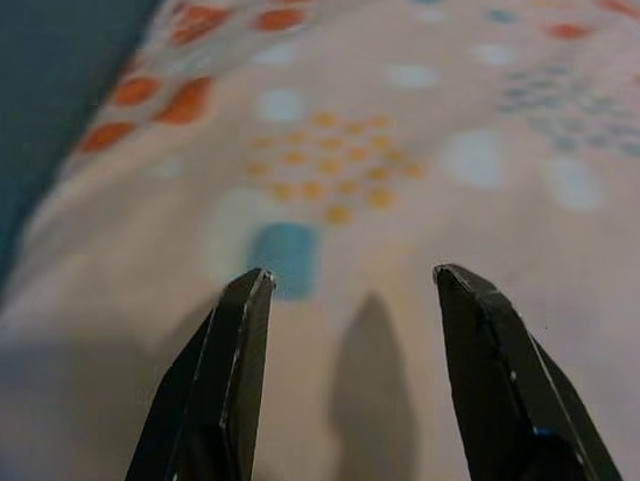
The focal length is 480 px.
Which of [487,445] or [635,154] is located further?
[635,154]

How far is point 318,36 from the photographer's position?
0.200 meters

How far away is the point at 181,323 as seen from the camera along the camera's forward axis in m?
0.125

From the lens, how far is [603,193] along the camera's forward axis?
14.3 cm

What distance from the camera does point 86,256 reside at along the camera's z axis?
143 mm

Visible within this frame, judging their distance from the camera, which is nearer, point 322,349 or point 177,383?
point 177,383

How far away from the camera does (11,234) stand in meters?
0.145

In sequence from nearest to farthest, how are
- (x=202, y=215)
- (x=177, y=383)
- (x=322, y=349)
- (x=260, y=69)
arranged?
1. (x=177, y=383)
2. (x=322, y=349)
3. (x=202, y=215)
4. (x=260, y=69)

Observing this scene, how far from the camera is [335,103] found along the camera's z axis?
0.565ft

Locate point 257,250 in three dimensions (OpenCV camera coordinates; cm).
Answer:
(-1.8, 0.3, 13.7)

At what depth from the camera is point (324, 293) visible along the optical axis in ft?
0.420

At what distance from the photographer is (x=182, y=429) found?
70 millimetres

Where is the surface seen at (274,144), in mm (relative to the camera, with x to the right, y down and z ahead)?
(-15, -33, 162)

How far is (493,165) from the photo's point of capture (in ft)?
0.494

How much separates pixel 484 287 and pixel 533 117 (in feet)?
0.317

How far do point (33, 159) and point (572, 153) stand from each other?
0.579ft

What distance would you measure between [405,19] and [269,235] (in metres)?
0.124

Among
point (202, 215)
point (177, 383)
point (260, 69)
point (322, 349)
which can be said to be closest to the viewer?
point (177, 383)

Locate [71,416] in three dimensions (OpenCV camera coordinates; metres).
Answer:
(-0.059, 0.042, 0.114)

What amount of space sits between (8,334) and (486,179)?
0.466 feet

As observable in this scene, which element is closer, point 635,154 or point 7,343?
point 7,343

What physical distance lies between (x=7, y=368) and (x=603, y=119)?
0.642ft
